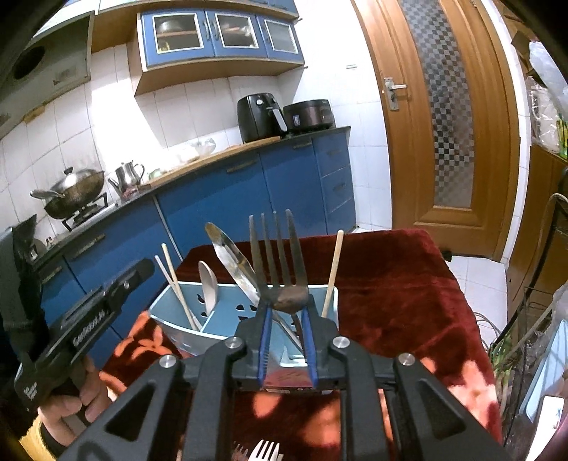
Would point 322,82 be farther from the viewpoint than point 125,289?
Yes
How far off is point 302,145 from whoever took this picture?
103.1cm
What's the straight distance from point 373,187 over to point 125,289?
153.2cm
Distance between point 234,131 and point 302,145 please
53.5cm
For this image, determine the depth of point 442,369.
17.1cm
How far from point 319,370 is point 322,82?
162.6cm
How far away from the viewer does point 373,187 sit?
140.1cm
